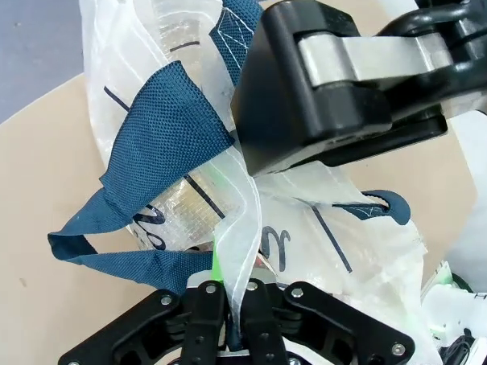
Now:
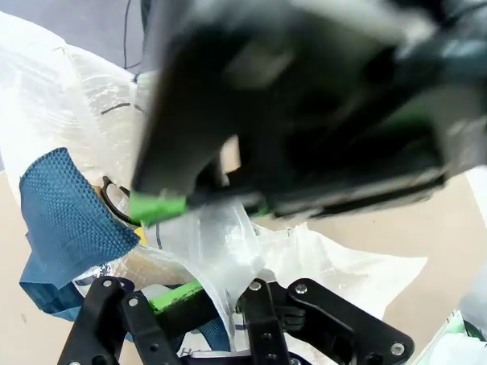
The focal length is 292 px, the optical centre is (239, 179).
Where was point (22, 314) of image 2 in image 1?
[20, 278]
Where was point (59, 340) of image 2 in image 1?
[60, 301]
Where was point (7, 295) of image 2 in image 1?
[3, 260]
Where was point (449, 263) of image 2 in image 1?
[438, 212]
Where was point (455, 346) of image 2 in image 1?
[444, 297]
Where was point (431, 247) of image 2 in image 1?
[420, 194]
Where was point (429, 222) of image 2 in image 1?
[418, 170]
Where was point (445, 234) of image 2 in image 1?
[434, 183]
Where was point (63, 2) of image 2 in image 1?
out of view
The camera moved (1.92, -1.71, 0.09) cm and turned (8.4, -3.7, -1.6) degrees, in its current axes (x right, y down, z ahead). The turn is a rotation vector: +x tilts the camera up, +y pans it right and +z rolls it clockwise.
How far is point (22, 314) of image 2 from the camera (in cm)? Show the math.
Match in image 1: (20, 278)
Lens distortion: too large to triangulate
Depth ≈ 26.7 cm
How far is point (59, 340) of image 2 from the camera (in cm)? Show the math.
Match in image 1: (60, 301)
Lens distortion: too large to triangulate
Depth ≈ 27.2 cm
